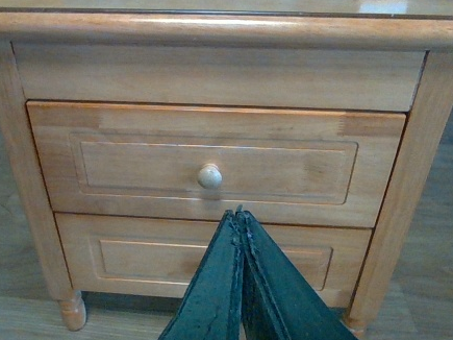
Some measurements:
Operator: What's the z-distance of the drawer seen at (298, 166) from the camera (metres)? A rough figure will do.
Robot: Roughly 0.42 m.
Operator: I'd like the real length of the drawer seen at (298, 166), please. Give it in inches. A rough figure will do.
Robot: Roughly 14 in.
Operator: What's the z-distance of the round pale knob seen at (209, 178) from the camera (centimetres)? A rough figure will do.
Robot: Estimated at 42 cm.
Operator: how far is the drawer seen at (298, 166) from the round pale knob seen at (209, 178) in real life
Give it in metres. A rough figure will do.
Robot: Approximately 0.09 m.
